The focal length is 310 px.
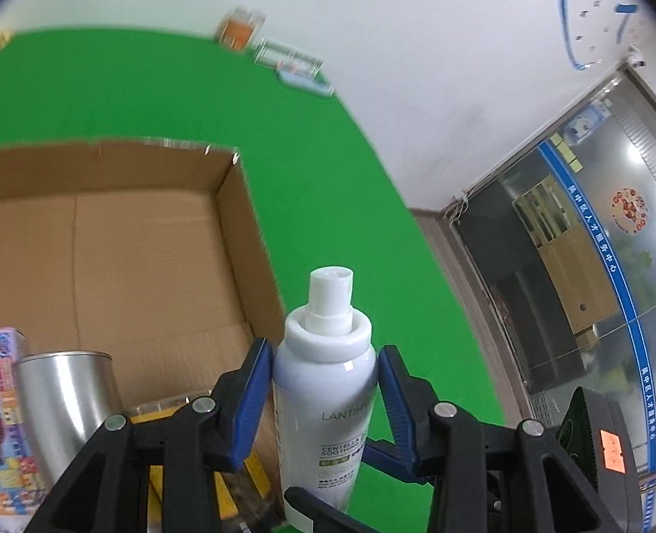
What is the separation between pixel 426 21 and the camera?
734mm

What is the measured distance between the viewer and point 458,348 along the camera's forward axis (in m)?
0.47

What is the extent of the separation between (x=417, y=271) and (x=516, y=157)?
198.8 centimetres

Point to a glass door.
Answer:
[620, 273]

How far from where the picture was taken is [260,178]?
394 mm

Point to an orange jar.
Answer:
(239, 27)

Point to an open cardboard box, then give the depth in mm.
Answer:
[233,242], 296 mm

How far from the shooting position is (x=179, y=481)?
0.05 metres

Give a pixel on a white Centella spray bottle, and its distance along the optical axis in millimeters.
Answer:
[327,401], 101 millimeters

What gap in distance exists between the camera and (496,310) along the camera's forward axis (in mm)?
2168

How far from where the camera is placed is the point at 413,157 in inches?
59.59

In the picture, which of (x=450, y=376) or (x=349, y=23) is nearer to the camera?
(x=450, y=376)

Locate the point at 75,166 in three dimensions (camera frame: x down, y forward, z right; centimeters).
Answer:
(-9.4, 20.1, -23.6)

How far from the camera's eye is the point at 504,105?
1.28 meters

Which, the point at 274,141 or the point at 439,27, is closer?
the point at 274,141

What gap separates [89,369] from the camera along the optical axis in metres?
0.12

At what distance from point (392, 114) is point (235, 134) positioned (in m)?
0.96

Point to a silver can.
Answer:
(66, 401)

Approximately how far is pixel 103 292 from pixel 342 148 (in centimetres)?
49.1

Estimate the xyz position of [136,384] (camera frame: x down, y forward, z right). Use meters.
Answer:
(0.093, 0.192, -0.149)

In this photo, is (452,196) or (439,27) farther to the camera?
(452,196)

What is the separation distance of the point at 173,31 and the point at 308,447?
78.1cm
